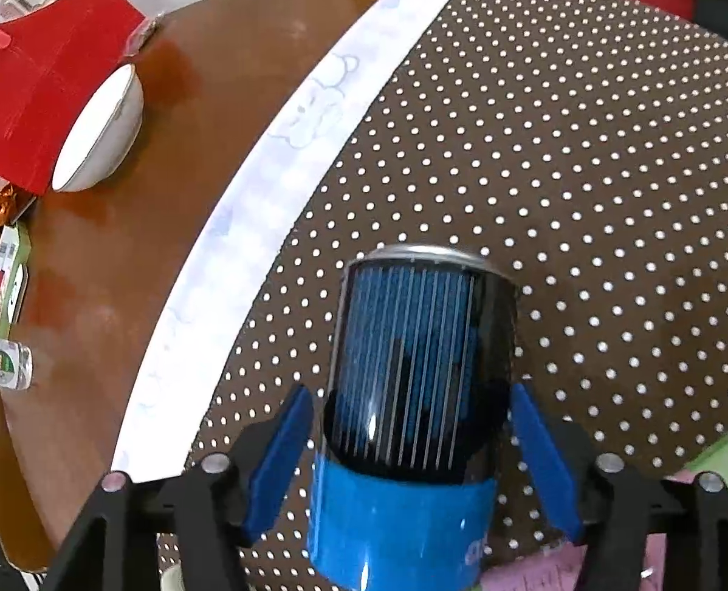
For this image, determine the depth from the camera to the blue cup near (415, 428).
101 mm
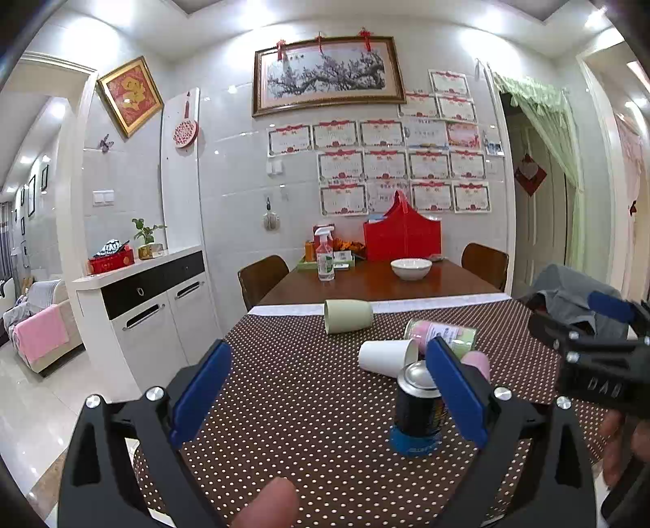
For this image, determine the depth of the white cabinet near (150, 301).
1045 mm
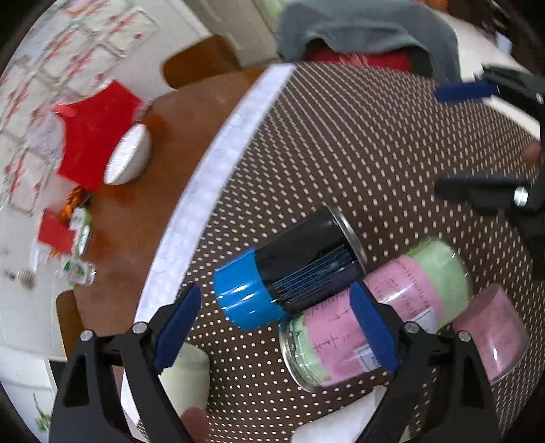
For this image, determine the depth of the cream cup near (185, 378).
164 mm
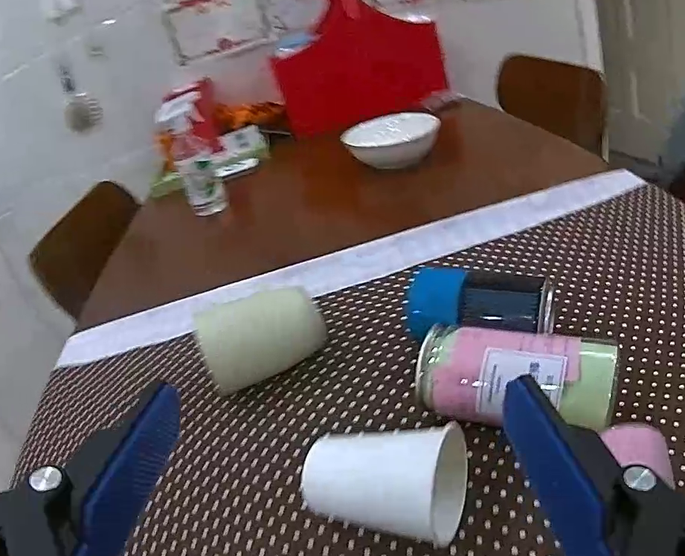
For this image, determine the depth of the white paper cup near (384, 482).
238 mm
